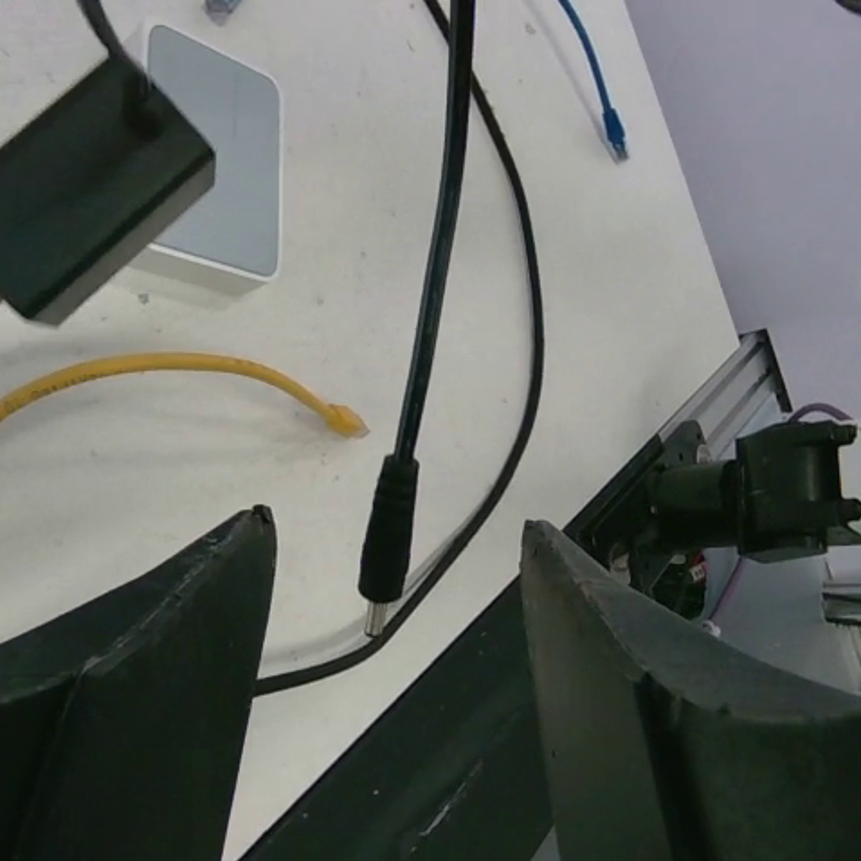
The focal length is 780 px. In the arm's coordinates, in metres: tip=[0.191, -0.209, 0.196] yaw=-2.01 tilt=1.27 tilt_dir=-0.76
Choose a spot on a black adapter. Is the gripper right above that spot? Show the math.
Black adapter: pixel (92, 179)
Where the gripper would land: (33, 576)
Error right in the picture ≈ -0.057 m, after correcting for the viewing angle (in raw pixels, the point is right of the landing spot)
Error up in the picture ≈ 0.060 m
Picture right, in the arm's axes = (cos(yaw), sin(yaw)) = (cos(-2.01), sin(-2.01)) = (-0.425, -0.905)
Picture up, in the arm's axes = (-sin(yaw), cos(yaw)) = (0.905, -0.425)
Move = error right × picture right + error up × picture up = -0.057 × (-0.425, -0.905) + 0.060 × (0.905, -0.425) = (0.079, 0.026) m
Target = tip + move = (0.191, -0.209) + (0.079, 0.026) = (0.270, -0.183) m
Distance to move = √(0.079² + 0.026²) = 0.083 m
Lined up (within 0.02 m)? 0.083 ≥ 0.02, so no
